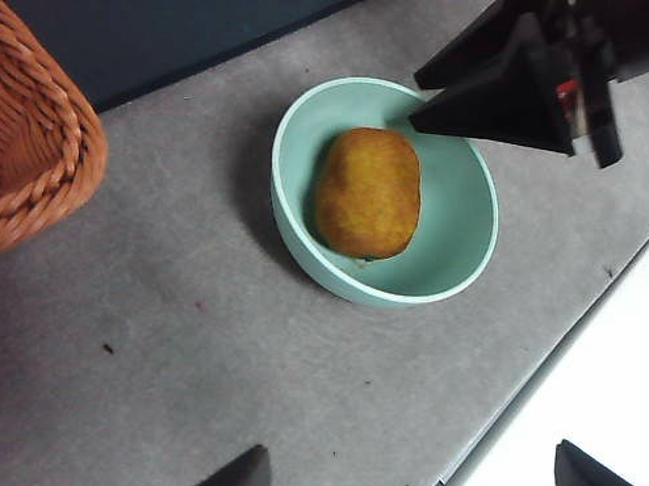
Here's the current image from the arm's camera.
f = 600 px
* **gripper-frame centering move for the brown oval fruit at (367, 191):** left 25 mm / up 25 mm
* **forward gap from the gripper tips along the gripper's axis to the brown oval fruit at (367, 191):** 195 mm
